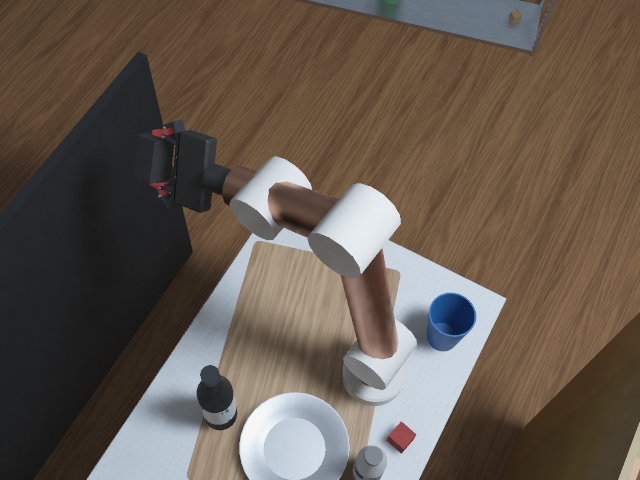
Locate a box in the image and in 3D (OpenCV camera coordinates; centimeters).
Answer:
(153, 158), at (-27.5, -13.4, 135.5)

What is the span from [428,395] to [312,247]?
0.523m

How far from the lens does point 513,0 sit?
109.85 inches

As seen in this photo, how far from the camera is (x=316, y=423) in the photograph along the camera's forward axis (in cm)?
148.1

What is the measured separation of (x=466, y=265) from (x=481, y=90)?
630 millimetres

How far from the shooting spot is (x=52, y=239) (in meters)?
1.573

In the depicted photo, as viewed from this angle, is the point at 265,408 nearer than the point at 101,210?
Yes

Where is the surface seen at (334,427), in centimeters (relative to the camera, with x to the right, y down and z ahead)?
(2.6, 33.5, 146.9)

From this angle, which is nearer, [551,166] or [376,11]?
[551,166]

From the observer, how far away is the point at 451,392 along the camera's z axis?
152.2cm

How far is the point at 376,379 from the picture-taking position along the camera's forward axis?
4.517 feet

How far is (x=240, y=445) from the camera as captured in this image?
144.2 cm

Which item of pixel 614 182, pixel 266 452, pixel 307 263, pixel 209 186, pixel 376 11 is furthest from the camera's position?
pixel 376 11

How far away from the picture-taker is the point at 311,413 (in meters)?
1.485

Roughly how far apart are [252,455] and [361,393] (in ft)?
0.727

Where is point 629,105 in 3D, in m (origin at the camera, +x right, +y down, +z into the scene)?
(0.988, -0.430, 2.624)

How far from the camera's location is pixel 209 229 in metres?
2.370

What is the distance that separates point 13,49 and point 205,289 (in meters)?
1.067
